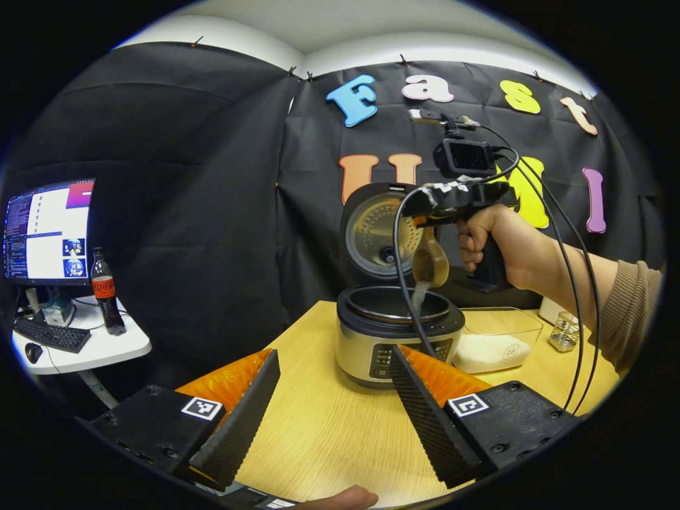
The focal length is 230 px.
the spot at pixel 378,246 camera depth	46.4 cm
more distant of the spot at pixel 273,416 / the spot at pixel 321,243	The spot at pixel 321,243
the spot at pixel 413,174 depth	72.4 cm
